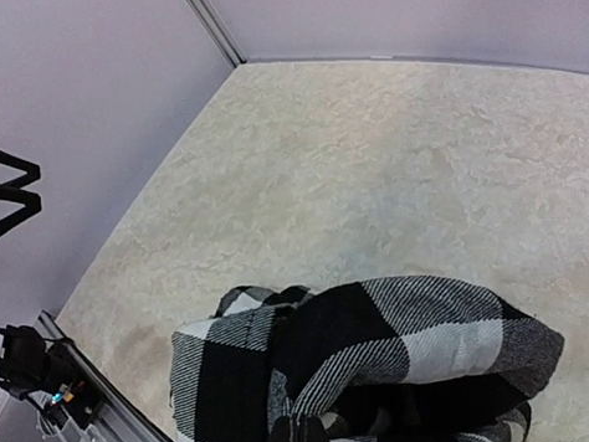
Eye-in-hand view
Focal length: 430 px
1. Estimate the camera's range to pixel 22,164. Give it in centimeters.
38.0 cm.
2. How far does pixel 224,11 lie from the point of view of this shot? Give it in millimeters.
859 mm.
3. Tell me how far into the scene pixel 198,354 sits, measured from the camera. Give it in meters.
0.139 m.
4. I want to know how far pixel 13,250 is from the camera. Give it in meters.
0.678 m.
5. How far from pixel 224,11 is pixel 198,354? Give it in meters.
0.893 m.
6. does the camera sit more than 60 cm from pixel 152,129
Yep.
